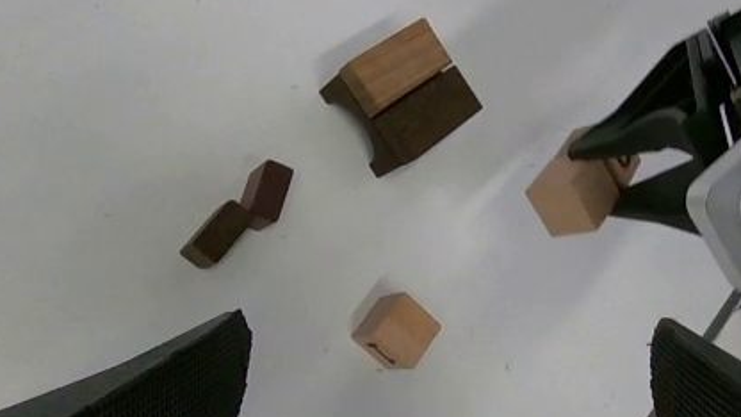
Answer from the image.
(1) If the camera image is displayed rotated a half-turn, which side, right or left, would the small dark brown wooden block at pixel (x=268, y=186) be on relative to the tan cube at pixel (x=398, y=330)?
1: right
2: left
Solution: 1: right
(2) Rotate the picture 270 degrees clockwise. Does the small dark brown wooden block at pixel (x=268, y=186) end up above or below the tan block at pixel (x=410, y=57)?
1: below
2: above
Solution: 1: below
